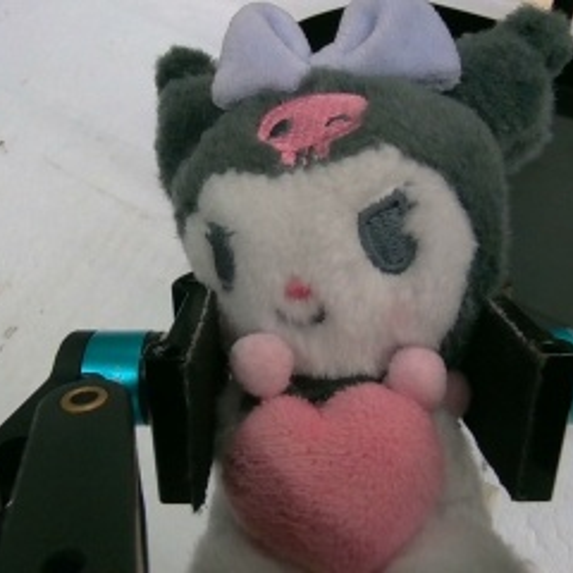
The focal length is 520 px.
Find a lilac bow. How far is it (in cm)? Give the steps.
Position in the image: (392, 41)
Edge pixels: (221, 57), (450, 37)
Span in pixels = sqrt((450 - 221)**2 + (57 - 37)**2) = 230 px
Real span ~ 3.6 cm
Distance = focal length * real span / span in pixels = 520 * 3.6 / 230 = 8.1 cm
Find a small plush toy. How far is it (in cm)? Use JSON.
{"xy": [342, 149], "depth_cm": 7.1}
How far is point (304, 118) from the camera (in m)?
0.074
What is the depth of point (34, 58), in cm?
39.0
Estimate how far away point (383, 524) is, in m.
0.066
